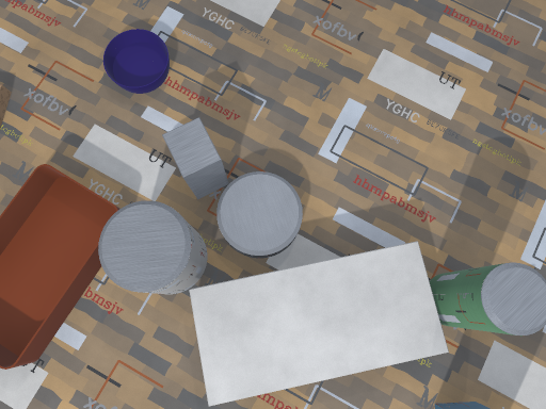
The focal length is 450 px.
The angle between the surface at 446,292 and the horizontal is 90°.
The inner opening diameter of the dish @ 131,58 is 7 cm.
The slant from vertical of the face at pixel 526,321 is 90°.
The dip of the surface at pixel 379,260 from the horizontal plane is 0°.
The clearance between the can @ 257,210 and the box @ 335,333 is 2 cm.
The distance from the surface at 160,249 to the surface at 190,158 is 9 cm.
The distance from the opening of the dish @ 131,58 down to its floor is 2 cm.
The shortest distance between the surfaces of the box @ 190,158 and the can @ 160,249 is 3 cm.
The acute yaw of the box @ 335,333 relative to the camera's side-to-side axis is 12°.
